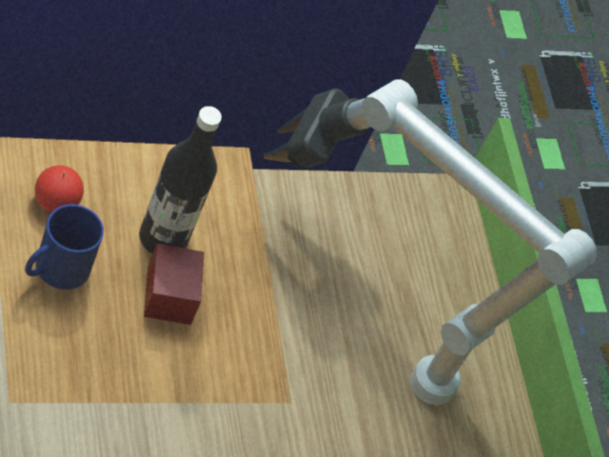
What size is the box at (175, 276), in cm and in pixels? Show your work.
Actual span ≈ 10.6 cm
Endpoints: (168, 320), (180, 247)
Span in pixels = √((180 − 168)² + (320 − 247)²) = 74 px
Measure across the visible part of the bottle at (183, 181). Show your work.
Actual span ≈ 7.3 cm
Endpoints: (161, 172), (208, 191)
Span in pixels = √((208 − 161)² + (191 − 172)²) = 51 px
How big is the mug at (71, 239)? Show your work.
Actual span ≈ 12.5 cm
Endpoints: (50, 285), (87, 208)
Span in pixels = √((87 − 50)² + (285 − 208)²) = 85 px
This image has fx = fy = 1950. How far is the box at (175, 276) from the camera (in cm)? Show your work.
Distance = focal length × actual span ÷ span in pixels = 1950 × 10.6 ÷ 74 = 279.3 cm
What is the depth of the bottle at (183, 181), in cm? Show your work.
Distance = focal length × actual span ÷ span in pixels = 1950 × 7.3 ÷ 51 = 279.1 cm
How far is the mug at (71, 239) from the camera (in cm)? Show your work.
Distance = focal length × actual span ÷ span in pixels = 1950 × 12.5 ÷ 85 = 286.8 cm
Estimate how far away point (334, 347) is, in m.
2.900
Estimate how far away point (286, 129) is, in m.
2.918
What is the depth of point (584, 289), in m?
3.906
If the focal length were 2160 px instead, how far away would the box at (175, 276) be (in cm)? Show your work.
Distance = focal length × actual span ÷ span in pixels = 2160 × 10.6 ÷ 74 = 309.4 cm
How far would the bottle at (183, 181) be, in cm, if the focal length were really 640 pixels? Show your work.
Distance = focal length × actual span ÷ span in pixels = 640 × 7.3 ÷ 51 = 91.6 cm
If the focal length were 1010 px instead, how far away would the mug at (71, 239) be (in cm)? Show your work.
Distance = focal length × actual span ÷ span in pixels = 1010 × 12.5 ÷ 85 = 148.5 cm
